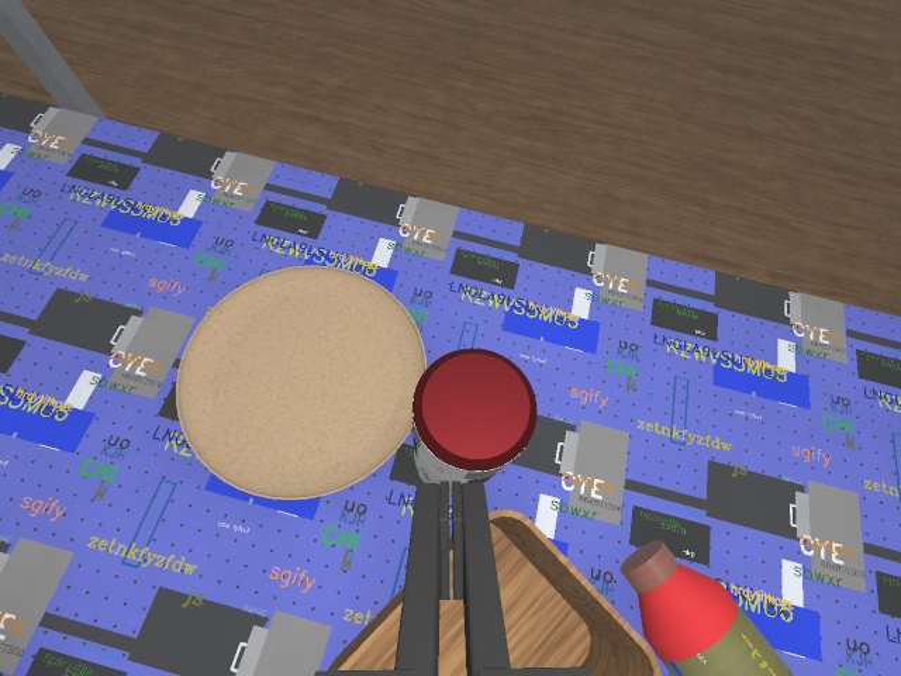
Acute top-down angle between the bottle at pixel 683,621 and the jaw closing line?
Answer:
56 degrees
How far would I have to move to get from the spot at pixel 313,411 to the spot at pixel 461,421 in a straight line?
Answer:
162 millimetres
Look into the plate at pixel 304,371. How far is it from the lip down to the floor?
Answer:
11 millimetres
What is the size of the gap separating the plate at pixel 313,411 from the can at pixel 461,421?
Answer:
5 millimetres
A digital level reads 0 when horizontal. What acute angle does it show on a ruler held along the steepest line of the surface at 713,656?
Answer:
23 degrees
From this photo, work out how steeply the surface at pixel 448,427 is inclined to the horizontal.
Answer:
0 degrees
